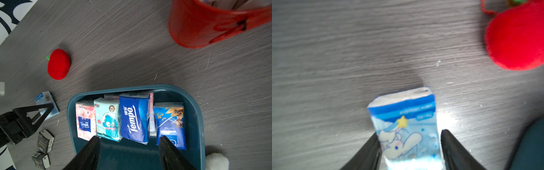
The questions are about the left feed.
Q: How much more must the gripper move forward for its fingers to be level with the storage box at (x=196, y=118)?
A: 3.4 cm.
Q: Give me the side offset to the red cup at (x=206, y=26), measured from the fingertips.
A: 7.1 cm to the right.
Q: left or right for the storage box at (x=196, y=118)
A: Right.
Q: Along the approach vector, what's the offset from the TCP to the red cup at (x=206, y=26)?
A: 4.4 cm.
